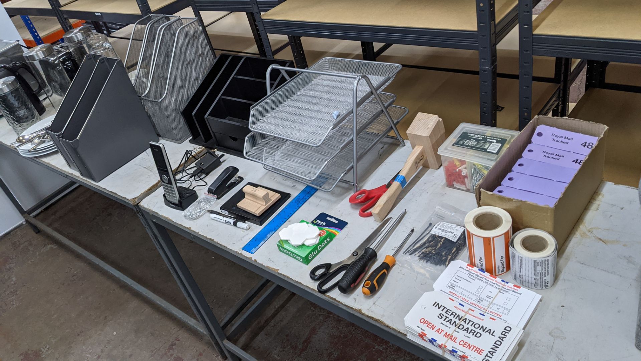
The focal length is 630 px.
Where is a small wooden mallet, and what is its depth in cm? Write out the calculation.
Location: (418, 158)
Edge pixels: (377, 221), (437, 115)
Size in pixels = sqrt((437 - 377)^2 + (221 - 115)^2) = 122 px
True size: about 26.0 cm
Distance from the camera = focal length * true size / size in pixels = 630 * 26.0 / 122 = 134.3 cm
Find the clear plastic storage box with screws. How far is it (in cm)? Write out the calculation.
Location: (472, 153)
Edge pixels: (445, 178), (500, 128)
Size in pixels = sqrt((500 - 445)^2 + (178 - 128)^2) = 74 px
True size: about 15.2 cm
Distance from the camera = focal length * true size / size in pixels = 630 * 15.2 / 74 = 129.4 cm
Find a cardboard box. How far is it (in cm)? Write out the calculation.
Location: (569, 198)
Edge pixels: (507, 211), (607, 131)
Size in pixels = sqrt((607 - 507)^2 + (211 - 131)^2) = 128 px
True size: about 22.9 cm
Distance from the camera = focal length * true size / size in pixels = 630 * 22.9 / 128 = 112.7 cm
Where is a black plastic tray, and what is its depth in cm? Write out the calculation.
Location: (229, 100)
Edge pixels: (197, 144), (261, 57)
Size in pixels = sqrt((261 - 197)^2 + (144 - 57)^2) = 108 px
True size: about 28.6 cm
Distance from the camera = focal length * true size / size in pixels = 630 * 28.6 / 108 = 166.8 cm
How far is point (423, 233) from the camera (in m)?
1.237
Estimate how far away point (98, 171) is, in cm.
164.3
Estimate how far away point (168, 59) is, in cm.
168.3
